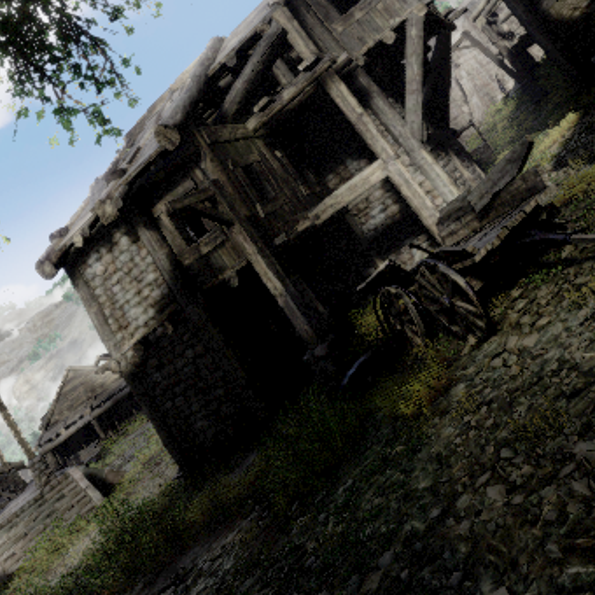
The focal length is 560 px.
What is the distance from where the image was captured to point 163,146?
10.9 metres

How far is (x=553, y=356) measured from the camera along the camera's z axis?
18.0 feet

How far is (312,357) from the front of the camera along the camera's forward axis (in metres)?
10.2

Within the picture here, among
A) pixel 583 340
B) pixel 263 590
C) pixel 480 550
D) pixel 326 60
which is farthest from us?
pixel 326 60

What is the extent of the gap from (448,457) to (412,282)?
353 centimetres

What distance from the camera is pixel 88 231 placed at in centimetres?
1229

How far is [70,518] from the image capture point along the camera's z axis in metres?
21.5

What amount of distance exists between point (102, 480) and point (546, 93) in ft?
81.7

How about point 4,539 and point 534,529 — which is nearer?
point 534,529

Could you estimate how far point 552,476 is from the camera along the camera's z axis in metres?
4.15

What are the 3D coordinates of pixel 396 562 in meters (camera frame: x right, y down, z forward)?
(0.73, 1.95, 4.68)

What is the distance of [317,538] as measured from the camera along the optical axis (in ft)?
19.2

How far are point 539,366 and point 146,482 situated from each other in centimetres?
1730

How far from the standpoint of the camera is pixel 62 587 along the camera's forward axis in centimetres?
1177

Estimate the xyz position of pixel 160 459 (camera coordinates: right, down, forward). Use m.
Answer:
(-5.33, 5.97, 22.49)

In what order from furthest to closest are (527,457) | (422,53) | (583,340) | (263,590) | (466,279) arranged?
1. (422,53)
2. (466,279)
3. (263,590)
4. (583,340)
5. (527,457)

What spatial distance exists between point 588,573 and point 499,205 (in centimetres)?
566

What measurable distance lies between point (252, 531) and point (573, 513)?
14.3ft

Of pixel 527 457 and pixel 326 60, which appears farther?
pixel 326 60

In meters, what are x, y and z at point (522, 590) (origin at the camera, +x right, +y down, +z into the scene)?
(1.26, 1.61, 3.56)

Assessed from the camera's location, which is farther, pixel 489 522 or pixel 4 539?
pixel 4 539

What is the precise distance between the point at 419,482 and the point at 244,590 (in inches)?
89.0

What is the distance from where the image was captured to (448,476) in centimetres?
512
